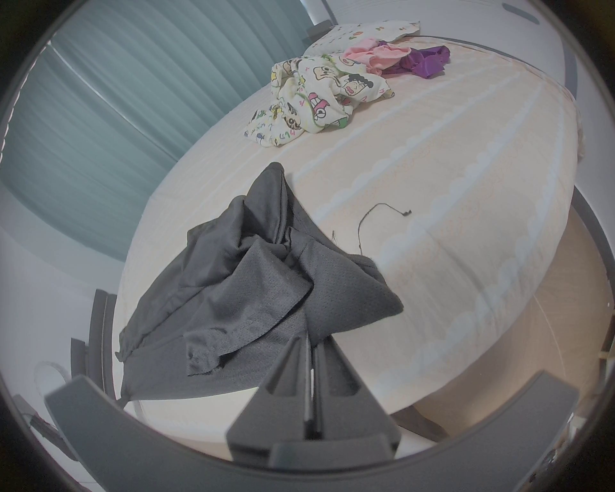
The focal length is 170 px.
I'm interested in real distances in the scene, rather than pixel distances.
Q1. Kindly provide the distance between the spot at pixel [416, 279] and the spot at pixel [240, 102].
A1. 1682 mm

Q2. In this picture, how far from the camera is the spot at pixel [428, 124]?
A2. 152 mm

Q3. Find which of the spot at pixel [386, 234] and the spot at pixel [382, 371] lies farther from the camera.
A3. The spot at pixel [386, 234]

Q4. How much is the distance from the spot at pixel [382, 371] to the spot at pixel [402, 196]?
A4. 140 mm

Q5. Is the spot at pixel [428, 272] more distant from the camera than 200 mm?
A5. No

